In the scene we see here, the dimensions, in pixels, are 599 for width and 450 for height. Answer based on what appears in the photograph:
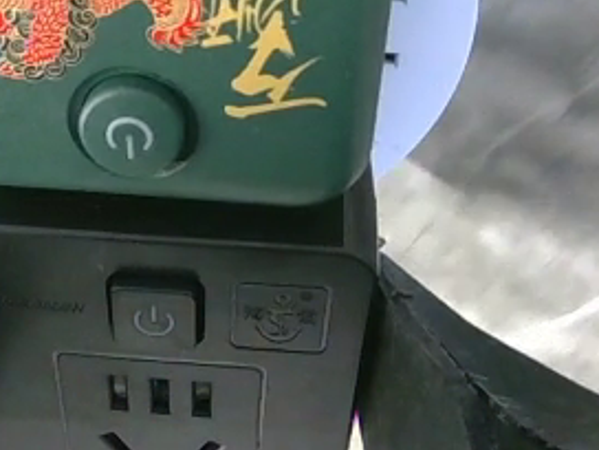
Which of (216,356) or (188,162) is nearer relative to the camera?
(188,162)

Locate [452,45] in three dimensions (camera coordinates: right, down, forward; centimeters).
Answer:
(2.9, -3.4, 16.6)

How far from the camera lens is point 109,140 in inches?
3.89

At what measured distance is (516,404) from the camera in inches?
3.31

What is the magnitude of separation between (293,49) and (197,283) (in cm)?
3.8

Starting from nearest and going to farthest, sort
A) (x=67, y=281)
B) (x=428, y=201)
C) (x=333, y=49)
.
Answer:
(x=333, y=49) → (x=67, y=281) → (x=428, y=201)

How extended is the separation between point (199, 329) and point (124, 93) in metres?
0.039

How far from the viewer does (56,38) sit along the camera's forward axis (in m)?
0.093

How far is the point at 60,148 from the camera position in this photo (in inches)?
4.04

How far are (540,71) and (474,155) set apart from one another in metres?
0.027

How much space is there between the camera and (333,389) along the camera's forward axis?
12.7 centimetres

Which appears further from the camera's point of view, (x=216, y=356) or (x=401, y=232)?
(x=401, y=232)

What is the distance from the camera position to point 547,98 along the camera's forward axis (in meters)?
0.181

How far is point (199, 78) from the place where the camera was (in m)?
0.096

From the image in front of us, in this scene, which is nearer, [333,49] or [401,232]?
[333,49]

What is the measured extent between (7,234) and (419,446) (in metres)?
0.057

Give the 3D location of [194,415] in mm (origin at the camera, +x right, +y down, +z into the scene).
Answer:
(-16, 28, 132)

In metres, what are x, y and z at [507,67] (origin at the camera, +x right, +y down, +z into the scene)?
(0.043, -0.033, 0.182)

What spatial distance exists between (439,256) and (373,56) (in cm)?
13.1

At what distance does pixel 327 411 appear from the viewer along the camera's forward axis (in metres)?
0.130

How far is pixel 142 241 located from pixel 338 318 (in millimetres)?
28

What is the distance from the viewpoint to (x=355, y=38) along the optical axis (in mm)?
93

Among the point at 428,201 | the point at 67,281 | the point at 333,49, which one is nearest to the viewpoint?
the point at 333,49
